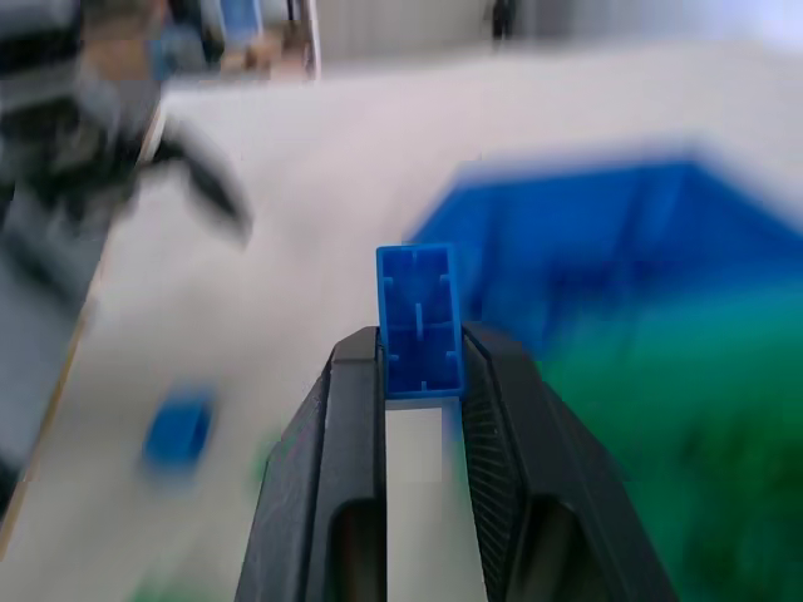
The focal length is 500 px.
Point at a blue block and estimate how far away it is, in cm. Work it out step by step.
Pixel: (419, 307)
Edges: (381, 323), (460, 319)
Apparent size = √((460 − 381)² + (323 − 319)²) = 79 px
Physical size ≈ 1.5 cm
Distance from the camera = focal length × physical size / apparent size = 500 × 1.5 / 79 = 9.5 cm
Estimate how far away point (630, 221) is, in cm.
29.4
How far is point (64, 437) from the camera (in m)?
0.241
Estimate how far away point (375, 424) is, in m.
0.066
